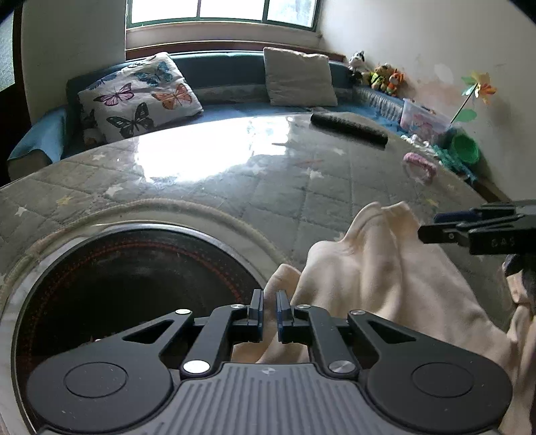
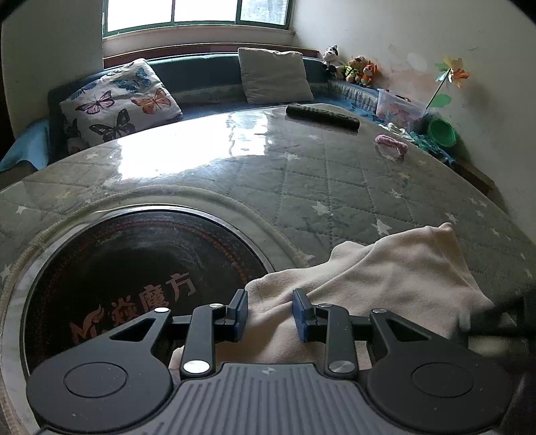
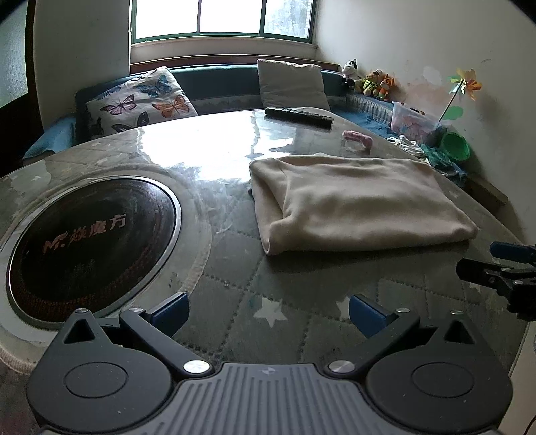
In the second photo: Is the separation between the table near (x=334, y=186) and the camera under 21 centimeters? no
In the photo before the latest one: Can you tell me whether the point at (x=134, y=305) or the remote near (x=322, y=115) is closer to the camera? That's the point at (x=134, y=305).
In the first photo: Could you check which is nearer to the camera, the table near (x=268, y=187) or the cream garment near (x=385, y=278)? The cream garment, by the look of it.
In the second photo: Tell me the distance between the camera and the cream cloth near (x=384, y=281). I'd say 16.6 centimeters.
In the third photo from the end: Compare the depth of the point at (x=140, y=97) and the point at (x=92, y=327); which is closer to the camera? The point at (x=92, y=327), by the look of it.
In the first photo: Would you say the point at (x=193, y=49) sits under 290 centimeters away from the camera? yes
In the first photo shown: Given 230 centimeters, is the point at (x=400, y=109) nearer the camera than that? yes
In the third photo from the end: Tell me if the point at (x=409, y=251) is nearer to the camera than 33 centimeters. yes
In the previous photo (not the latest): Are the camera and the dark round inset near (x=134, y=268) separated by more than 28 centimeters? no
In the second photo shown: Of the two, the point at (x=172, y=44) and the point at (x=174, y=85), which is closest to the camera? The point at (x=174, y=85) sits closer.
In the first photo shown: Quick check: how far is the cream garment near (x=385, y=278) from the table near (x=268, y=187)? Straight line: 16.4 centimeters.
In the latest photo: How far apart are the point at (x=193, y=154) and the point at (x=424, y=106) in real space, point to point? My estimate is 204.5 centimeters.
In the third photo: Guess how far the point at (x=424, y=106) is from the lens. Looks like 154.7 centimeters.
